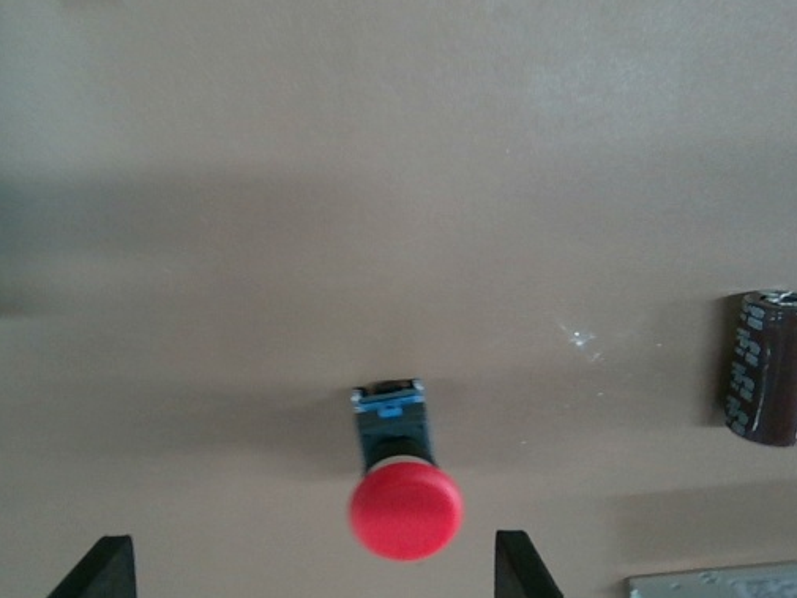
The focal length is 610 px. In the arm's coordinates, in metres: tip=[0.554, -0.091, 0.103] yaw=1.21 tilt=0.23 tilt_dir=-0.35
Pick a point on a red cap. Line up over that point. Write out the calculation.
Red cap: pixel (406, 507)
Spot straight below the gripper: (331, 378)
Error right in the image ~ 0.027 m
Error up in the image ~ -0.014 m
Image right, in the arm's axes = (cos(yaw), sin(yaw)) = (cos(1.21), sin(1.21)) = (0.353, 0.936)
Image up, in the arm's axes = (-sin(yaw), cos(yaw)) = (-0.936, 0.353)
Move = error right * image right + error up * image up = 0.027 * (0.353, 0.936) + (-0.014) * (-0.936, 0.353) = (0.023, 0.020) m
New position = tip + move = (0.554, -0.091) + (0.023, 0.020) = (0.577, -0.071) m
Distance to move = sqrt(0.023**2 + 0.020**2) = 0.030 m
Lined up already (within 0.02 m)? 0.030 >= 0.02, so no
